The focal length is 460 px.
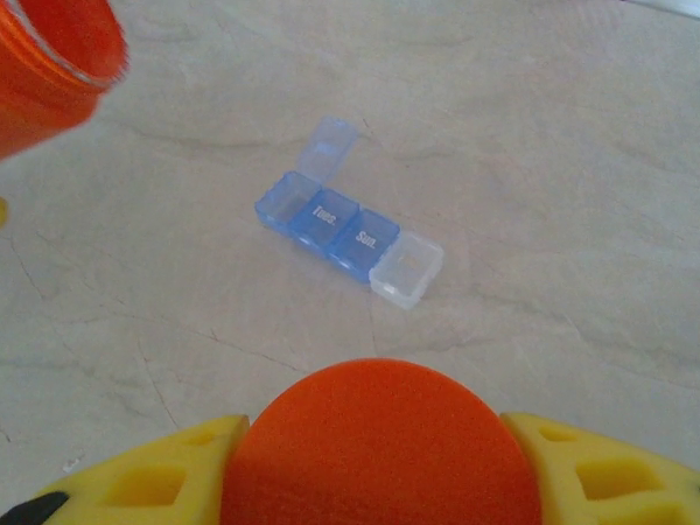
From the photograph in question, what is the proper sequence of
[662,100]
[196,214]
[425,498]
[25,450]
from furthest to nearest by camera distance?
[662,100]
[196,214]
[25,450]
[425,498]

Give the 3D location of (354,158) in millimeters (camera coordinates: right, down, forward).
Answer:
(3, -74, 328)

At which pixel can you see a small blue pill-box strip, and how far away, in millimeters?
(349, 228), 271 millimeters

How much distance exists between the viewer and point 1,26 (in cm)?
10.3

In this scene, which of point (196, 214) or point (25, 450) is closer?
point (25, 450)

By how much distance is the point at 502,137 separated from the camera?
0.33 metres

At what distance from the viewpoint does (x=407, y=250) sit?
0.26 meters

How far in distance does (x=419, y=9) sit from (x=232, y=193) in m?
0.26

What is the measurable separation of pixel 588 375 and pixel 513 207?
0.12 m

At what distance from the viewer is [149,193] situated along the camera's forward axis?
31.8cm

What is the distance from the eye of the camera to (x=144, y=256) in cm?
29.0

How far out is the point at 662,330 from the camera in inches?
9.94

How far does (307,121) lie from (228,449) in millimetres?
308

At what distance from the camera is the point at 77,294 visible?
0.28 metres

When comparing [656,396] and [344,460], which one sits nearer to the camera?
[344,460]

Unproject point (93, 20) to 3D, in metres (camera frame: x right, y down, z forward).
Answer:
(-0.070, -0.066, 0.125)

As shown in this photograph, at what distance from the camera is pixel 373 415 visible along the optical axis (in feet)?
0.24

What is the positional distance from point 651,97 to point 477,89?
0.429 feet

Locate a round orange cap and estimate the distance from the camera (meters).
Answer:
[382, 443], 0.070 meters
